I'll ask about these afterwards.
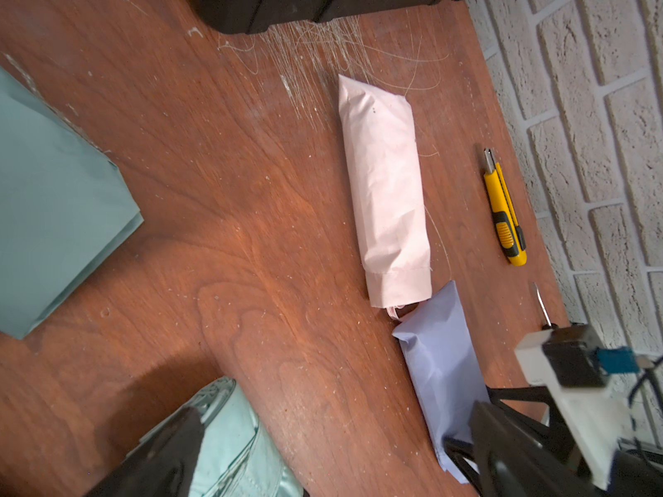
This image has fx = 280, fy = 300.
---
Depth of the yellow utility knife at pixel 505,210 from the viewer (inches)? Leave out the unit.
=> 14.2
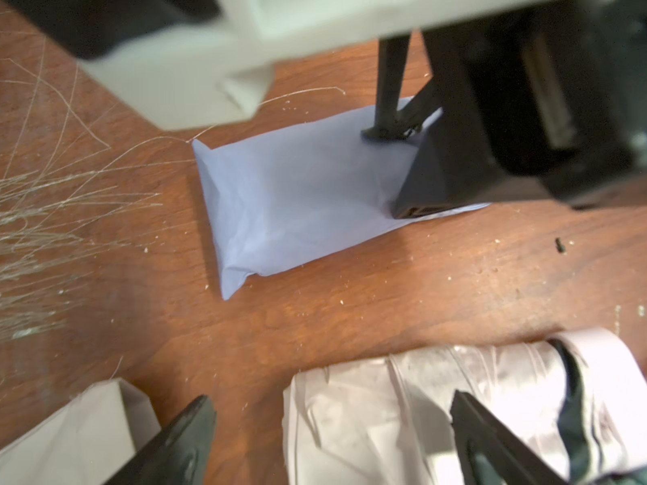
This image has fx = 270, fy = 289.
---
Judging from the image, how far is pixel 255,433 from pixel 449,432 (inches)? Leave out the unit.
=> 3.9
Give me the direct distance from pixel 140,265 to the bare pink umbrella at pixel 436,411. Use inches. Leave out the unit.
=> 7.2
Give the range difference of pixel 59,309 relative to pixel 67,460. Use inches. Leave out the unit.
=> 1.7
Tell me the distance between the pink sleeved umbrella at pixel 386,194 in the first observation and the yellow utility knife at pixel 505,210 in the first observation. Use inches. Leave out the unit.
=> 9.1
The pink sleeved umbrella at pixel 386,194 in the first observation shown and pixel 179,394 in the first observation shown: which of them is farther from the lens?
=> pink sleeved umbrella at pixel 386,194 in the first observation shown
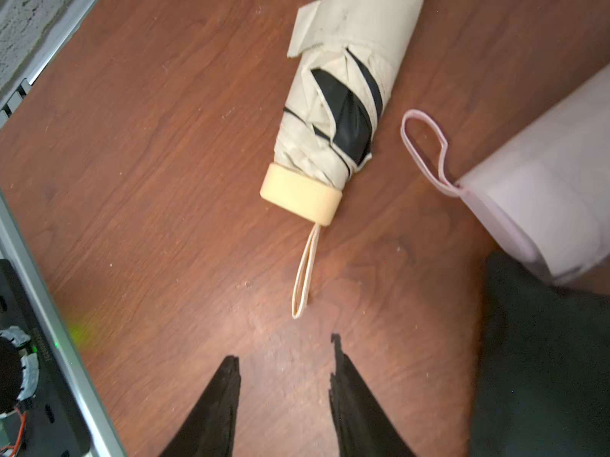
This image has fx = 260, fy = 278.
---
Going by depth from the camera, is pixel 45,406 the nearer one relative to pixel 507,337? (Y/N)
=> N
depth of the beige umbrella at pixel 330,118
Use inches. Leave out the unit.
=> 5.7
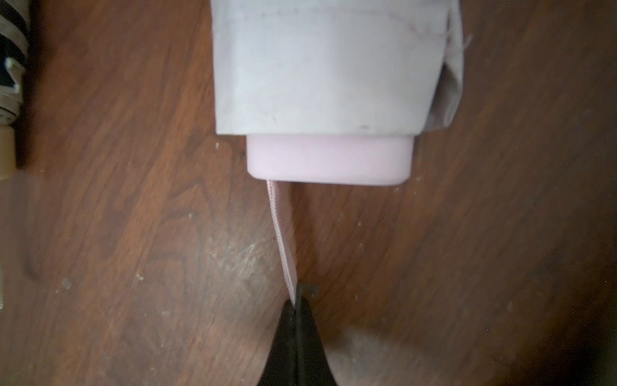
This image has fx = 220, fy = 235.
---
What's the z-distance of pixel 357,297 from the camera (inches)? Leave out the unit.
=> 3.6
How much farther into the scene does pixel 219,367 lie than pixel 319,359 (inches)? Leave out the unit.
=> 1.5
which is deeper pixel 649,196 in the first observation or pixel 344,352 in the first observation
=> pixel 649,196 in the first observation
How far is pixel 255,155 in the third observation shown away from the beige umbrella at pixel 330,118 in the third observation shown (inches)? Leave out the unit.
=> 3.1
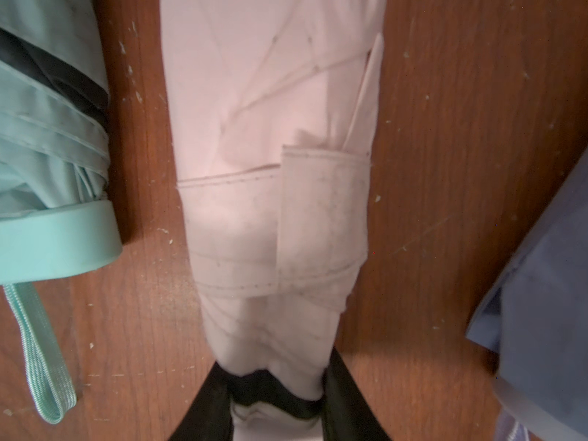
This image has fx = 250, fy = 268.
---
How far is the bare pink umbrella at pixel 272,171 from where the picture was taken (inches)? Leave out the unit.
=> 2.4
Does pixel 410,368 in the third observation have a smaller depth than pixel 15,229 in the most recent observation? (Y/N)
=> N
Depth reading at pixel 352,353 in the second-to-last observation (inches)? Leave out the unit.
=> 3.8
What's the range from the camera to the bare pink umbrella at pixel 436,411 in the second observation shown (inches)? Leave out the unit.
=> 4.2
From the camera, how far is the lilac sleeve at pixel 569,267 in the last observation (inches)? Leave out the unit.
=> 3.4
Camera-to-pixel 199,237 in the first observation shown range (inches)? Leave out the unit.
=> 7.1
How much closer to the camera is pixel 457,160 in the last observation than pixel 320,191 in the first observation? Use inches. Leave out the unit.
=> 5.2
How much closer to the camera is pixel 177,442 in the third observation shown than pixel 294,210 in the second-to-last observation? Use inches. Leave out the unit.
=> 1.3
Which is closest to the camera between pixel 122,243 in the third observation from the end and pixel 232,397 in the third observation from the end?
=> pixel 232,397 in the third observation from the end
